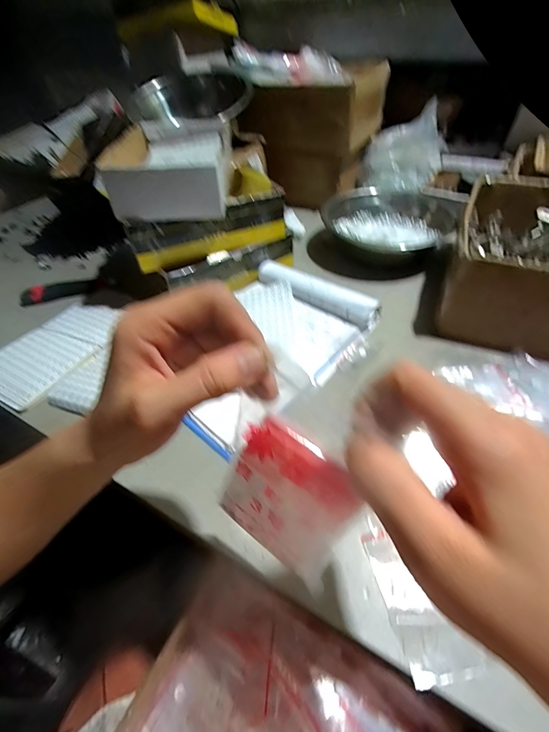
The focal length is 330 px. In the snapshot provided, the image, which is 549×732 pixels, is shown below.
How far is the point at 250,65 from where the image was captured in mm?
693

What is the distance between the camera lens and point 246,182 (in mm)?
647

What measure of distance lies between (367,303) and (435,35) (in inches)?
30.41

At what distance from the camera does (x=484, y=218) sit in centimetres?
62.2

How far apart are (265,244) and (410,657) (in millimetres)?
546

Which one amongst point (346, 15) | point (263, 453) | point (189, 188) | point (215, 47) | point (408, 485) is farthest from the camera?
point (215, 47)

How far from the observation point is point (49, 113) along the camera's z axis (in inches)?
44.23

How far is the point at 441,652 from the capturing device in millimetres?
258

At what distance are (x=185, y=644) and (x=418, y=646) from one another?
0.718 feet

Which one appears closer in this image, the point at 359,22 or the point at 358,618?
the point at 358,618

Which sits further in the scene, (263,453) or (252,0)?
(252,0)

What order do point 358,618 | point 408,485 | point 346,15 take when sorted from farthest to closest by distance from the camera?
1. point 346,15
2. point 358,618
3. point 408,485

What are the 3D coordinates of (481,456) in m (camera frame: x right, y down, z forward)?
(0.071, 0.031, 0.114)

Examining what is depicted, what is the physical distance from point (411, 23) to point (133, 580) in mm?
1525

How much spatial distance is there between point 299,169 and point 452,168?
39.1 cm

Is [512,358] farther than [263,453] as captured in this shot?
Yes

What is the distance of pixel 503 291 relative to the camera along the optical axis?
42.2 cm

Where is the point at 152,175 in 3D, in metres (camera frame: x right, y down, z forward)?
(-0.151, -0.237, 0.412)

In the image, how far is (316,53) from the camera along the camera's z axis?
72.9cm

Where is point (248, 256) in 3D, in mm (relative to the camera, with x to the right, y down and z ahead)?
(-45, -186, 563)

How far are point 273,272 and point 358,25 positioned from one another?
680 millimetres

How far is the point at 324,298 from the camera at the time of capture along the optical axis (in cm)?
52.6

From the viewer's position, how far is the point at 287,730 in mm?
284
